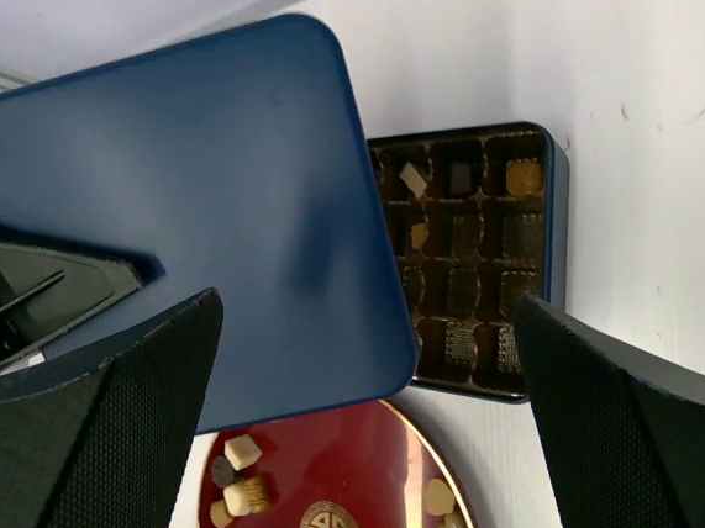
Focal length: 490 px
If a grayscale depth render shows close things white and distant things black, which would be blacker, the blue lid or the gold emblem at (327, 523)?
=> the gold emblem
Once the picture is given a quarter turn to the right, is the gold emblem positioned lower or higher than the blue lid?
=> lower
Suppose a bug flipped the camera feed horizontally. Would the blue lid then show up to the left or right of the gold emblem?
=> right
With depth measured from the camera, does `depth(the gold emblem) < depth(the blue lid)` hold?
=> no
